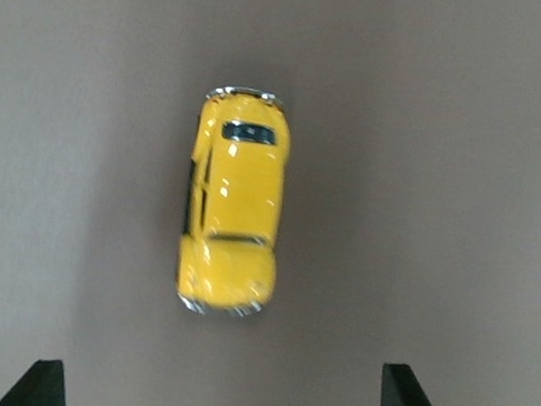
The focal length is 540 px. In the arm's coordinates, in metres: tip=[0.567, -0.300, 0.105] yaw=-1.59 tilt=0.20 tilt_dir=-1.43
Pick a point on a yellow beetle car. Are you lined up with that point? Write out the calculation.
Yellow beetle car: pixel (231, 201)
Going straight down, the gripper lands at: (200, 296)
Gap right in the picture ≈ 0.015 m
Gap up in the picture ≈ 0.044 m
Picture right, in the arm's axes = (cos(yaw), sin(yaw)) = (cos(-1.59), sin(-1.59)) = (-0.019, -1.000)
Picture up, in the arm's axes = (-sin(yaw), cos(yaw)) = (1.000, -0.019)
Move = gap right · picture right + gap up · picture up = 0.015 · (-0.019, -1.000) + 0.044 · (1.000, -0.019) = (0.044, -0.016) m
Goal = tip + move = (0.567, -0.300) + (0.044, -0.016) = (0.611, -0.316) m
Distance to move = √(0.044² + (-0.016)²) = 0.047 m
Lined up (within 0.02 m)? 0.047 ≥ 0.02, so no
